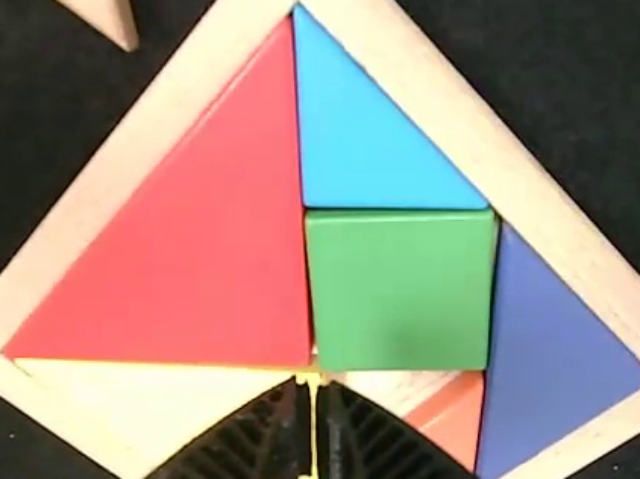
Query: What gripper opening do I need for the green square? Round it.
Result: about 0.04 m
